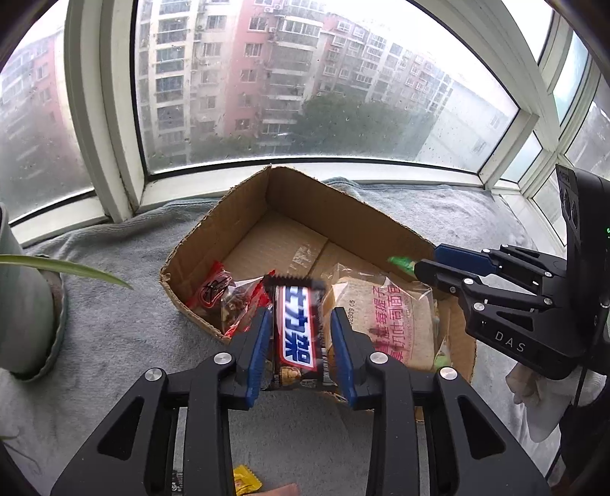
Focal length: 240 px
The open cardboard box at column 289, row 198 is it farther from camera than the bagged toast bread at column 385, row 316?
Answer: Yes
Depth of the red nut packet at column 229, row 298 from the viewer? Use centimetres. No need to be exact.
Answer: Estimated at 15 cm.
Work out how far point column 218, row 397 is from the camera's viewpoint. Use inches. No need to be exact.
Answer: Somewhere near 2 in.
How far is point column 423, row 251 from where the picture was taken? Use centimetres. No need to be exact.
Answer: That's 22 cm.
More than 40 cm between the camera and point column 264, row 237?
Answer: No
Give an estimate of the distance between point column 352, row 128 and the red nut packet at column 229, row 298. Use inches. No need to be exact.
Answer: Around 11 in, point to point.
